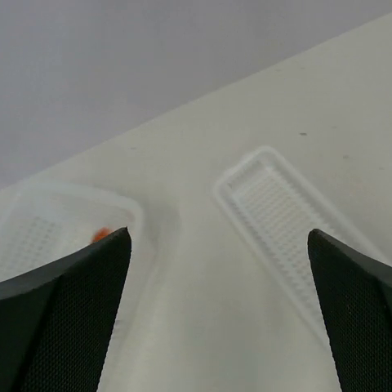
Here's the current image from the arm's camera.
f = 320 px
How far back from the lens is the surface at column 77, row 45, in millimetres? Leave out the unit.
451
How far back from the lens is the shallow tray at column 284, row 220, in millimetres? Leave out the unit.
418
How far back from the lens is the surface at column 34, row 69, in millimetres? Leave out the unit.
474
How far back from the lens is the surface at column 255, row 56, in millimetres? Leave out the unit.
508
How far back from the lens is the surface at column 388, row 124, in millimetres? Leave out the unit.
415
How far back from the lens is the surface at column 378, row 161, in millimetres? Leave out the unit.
400
